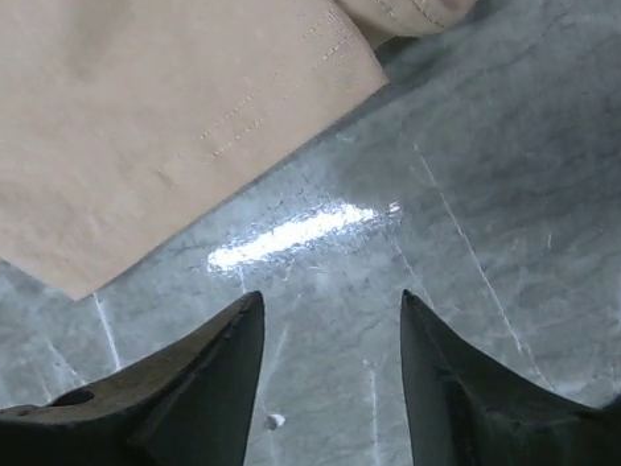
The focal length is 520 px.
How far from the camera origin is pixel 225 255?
0.21 meters

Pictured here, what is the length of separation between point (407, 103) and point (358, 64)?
2.0 centimetres

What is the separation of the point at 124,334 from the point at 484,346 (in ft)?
0.53

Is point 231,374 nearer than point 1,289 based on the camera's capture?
Yes

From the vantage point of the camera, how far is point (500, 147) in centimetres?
16.2

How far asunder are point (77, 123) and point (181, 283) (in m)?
0.07

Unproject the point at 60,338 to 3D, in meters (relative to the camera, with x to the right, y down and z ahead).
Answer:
(-0.122, 0.052, 0.262)

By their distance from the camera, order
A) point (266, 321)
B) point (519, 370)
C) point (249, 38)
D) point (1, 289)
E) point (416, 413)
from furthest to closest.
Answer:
point (1, 289) → point (266, 321) → point (519, 370) → point (249, 38) → point (416, 413)

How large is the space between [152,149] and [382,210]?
0.09 metres

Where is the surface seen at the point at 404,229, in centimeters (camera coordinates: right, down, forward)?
(3.4, -0.1, 18.3)

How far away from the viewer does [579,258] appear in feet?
0.55

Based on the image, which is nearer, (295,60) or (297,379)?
(295,60)

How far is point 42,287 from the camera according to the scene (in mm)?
250

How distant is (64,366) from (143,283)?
80 mm

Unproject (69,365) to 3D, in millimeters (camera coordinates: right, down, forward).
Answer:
(-121, 67, 268)

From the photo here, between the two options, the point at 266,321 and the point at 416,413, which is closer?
the point at 416,413

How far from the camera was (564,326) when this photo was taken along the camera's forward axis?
0.589ft

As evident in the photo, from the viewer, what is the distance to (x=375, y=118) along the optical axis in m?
0.17

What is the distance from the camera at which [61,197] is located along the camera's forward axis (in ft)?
0.73

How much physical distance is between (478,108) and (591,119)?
3.3 cm

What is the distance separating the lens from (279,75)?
17.3 cm

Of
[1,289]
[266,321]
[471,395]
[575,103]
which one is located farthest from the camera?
[1,289]

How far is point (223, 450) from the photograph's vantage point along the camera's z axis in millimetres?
106
